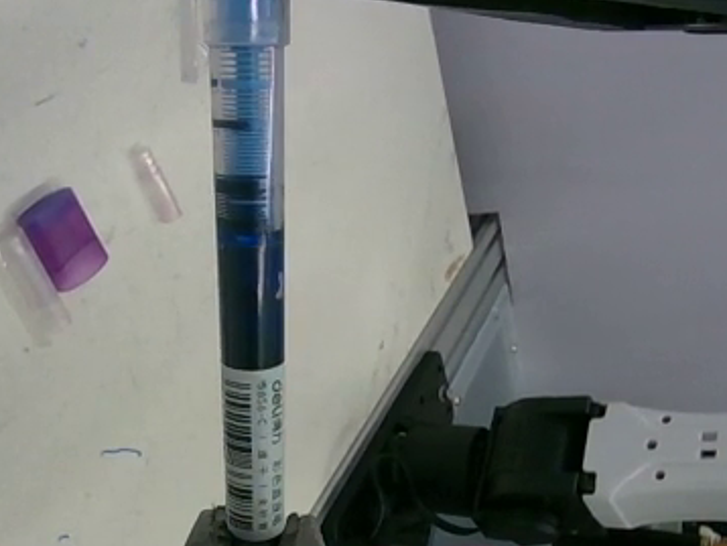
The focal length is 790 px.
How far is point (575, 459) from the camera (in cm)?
46.6
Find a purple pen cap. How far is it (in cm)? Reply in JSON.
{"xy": [65, 240], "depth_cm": 29.5}
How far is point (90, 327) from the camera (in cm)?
32.4
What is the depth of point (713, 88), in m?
0.597
